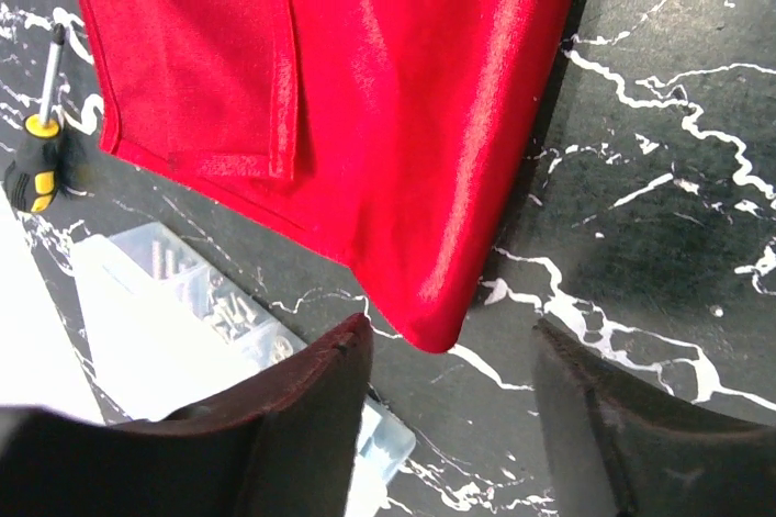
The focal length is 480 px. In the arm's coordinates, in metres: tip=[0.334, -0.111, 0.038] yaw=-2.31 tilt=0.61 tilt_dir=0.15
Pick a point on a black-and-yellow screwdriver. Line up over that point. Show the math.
Black-and-yellow screwdriver: pixel (30, 178)
Spot straight below the gripper: (461, 311)
Gap right in the image ~ -0.306 m
Gap up in the image ~ -0.004 m
Image right, in the arm's axes = (cos(yaw), sin(yaw)) = (cos(-2.31), sin(-2.31)) = (-0.674, -0.739)
Image up, in the arm's axes = (-sin(yaw), cos(yaw)) = (0.739, -0.674)
Move = gap right * image right + gap up * image up = -0.306 * (-0.674, -0.739) + (-0.004) * (0.739, -0.674) = (0.203, 0.229) m
Target = tip + move = (0.334, -0.111) + (0.203, 0.229) = (0.537, 0.118) m
Length of the move = sqrt(0.203**2 + 0.229**2) = 0.306 m
Lined up before moving (within 0.02 m)? 0.306 >= 0.02, so no
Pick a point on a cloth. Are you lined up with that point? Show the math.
Cloth: pixel (337, 112)
Spot straight below the gripper: (461, 311)
Gap right in the image ~ -0.060 m
Gap up in the image ~ 0.054 m
Image right, in the arm's axes = (cos(yaw), sin(yaw)) = (cos(-2.31), sin(-2.31)) = (-0.674, -0.739)
Image up, in the arm's axes = (-sin(yaw), cos(yaw)) = (0.739, -0.674)
Move = gap right * image right + gap up * image up = -0.060 * (-0.674, -0.739) + 0.054 * (0.739, -0.674) = (0.080, 0.008) m
Target = tip + move = (0.334, -0.111) + (0.080, 0.008) = (0.414, -0.103) m
Length of the move = sqrt(0.080**2 + 0.008**2) = 0.080 m
Lined up (within 0.02 m)? 0.080 >= 0.02, so no
